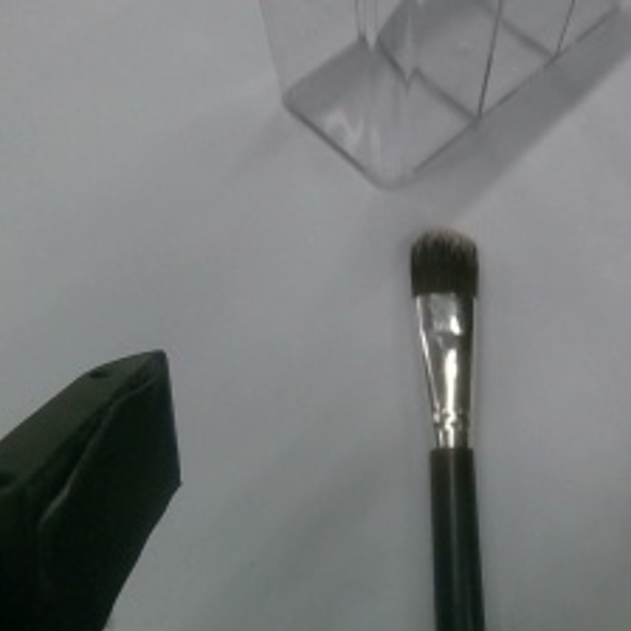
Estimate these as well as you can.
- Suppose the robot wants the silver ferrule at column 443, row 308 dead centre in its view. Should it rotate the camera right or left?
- right
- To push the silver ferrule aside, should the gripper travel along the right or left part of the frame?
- right
